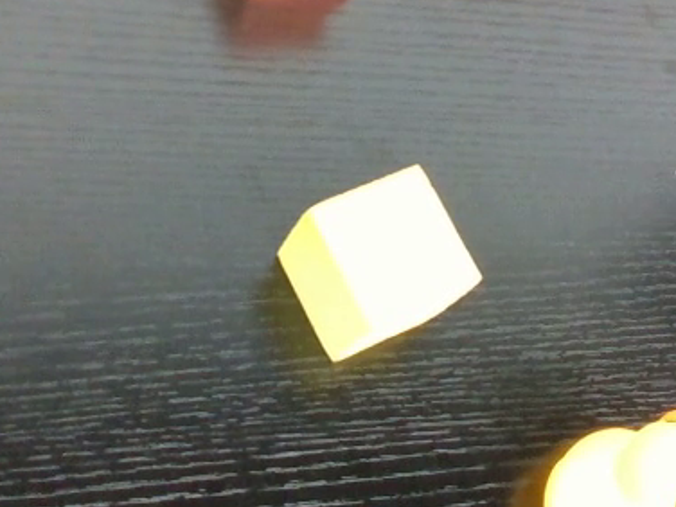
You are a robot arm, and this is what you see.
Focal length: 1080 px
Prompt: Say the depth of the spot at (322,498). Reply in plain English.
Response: That's 29.5 centimeters.

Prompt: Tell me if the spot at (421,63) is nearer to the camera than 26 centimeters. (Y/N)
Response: N

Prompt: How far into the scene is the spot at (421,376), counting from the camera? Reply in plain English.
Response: Roughly 31.8 centimeters.

